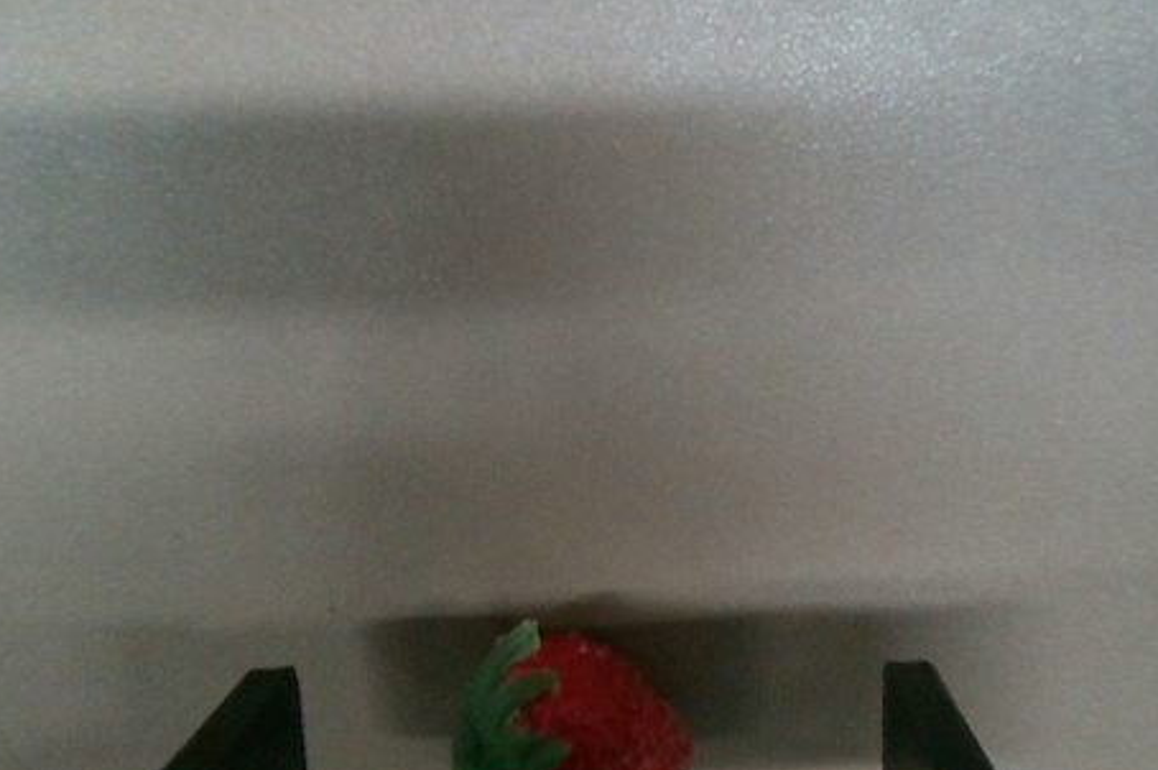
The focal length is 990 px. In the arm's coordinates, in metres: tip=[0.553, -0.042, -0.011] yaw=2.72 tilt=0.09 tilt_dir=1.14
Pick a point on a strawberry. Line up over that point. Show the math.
Strawberry: at (570, 740)
Where the gripper would land: (594, 681)
Offset right in the picture ≈ -0.003 m
Offset up in the picture ≈ 0.003 m
Picture right, in the arm's axes = (cos(yaw), sin(yaw)) = (cos(2.72), sin(2.72)) = (-0.912, 0.409)
Picture up, in the arm's axes = (-sin(yaw), cos(yaw)) = (-0.409, -0.912)
Move = offset right × picture right + offset up × picture up = -0.003 × (-0.912, 0.409) + 0.003 × (-0.409, -0.912) = (0.002, -0.004) m
Goal = tip + move = (0.553, -0.042) + (0.002, -0.004) = (0.555, -0.046) m
Distance to move = √(0.002² + (-0.004)²) = 0.004 m
Already lined up (within 0.02 m)? 0.004 < 0.02, so yes
